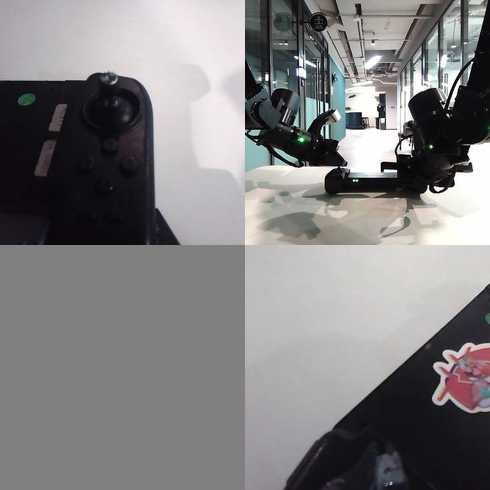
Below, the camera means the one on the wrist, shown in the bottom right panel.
> aim check on the red cartoon sticker @ (474, 376), tolerance 0.02 meters
a: Yes b: No
b
> Forward distance along the approach axis, fingertips to the red cartoon sticker @ (474, 376)?
a: 0.273 meters b: 0.062 meters c: 0.029 meters d: 0.130 meters
b
